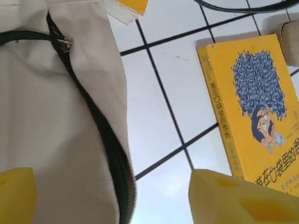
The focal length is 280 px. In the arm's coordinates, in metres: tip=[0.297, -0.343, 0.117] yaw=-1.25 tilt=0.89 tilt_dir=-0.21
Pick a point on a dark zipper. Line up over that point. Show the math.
Dark zipper: pixel (97, 114)
Going straight down, the gripper lands at: (25, 169)
Offset right in the picture ≈ 0.043 m
Offset up in the picture ≈ 0.037 m
Picture right, in the arm's axes = (cos(yaw), sin(yaw)) = (cos(-1.25), sin(-1.25)) = (0.315, -0.949)
Picture up, in the arm's axes = (-sin(yaw), cos(yaw)) = (0.949, 0.315)
Move = offset right × picture right + offset up × picture up = 0.043 × (0.315, -0.949) + 0.037 × (0.949, 0.315) = (0.049, -0.029) m
Target = tip + move = (0.297, -0.343) + (0.049, -0.029) = (0.346, -0.372) m
Length of the move = √(0.049² + (-0.029)²) = 0.057 m
Lined up to begin with (within 0.02 m)? 0.057 ≥ 0.02, so no
